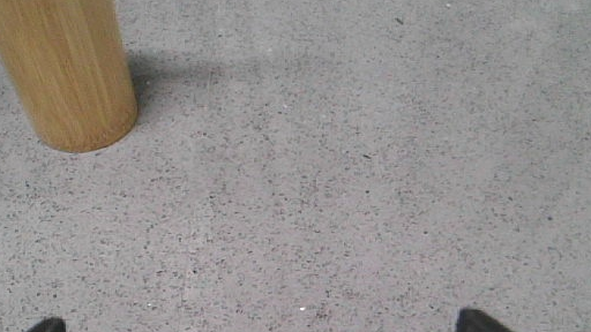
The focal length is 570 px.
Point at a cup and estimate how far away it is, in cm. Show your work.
Position in the image: (49, 19)
Edge pixels: (4, 64), (113, 11)
Size in pixels = sqrt((113 - 4)^2 + (64 - 11)^2) = 121 px
Actual size: about 7.6 cm
Distance from the camera = focal length * actual size / size in pixels = 570 * 7.6 / 121 = 35.8 cm
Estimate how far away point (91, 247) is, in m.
0.366
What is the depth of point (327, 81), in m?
0.468
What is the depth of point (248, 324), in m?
0.330
